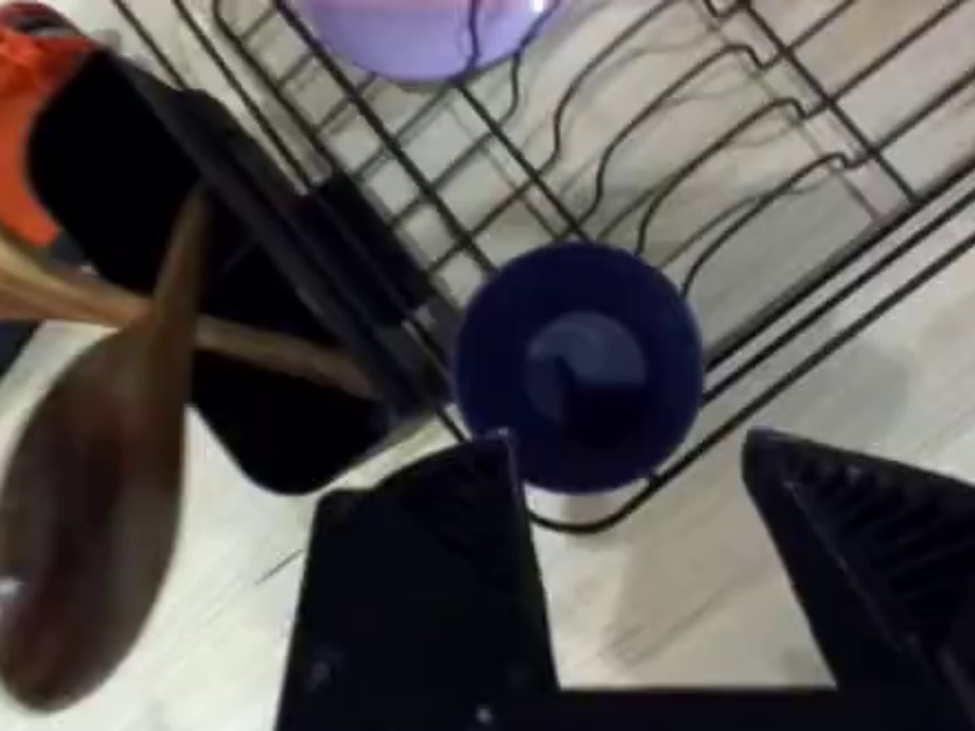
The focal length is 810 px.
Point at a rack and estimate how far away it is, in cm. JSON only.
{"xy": [761, 140], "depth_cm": 34.4}
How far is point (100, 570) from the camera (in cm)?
16.5
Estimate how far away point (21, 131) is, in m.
0.34
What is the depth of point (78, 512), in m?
0.16
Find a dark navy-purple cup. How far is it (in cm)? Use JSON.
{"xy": [579, 364], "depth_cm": 28.6}
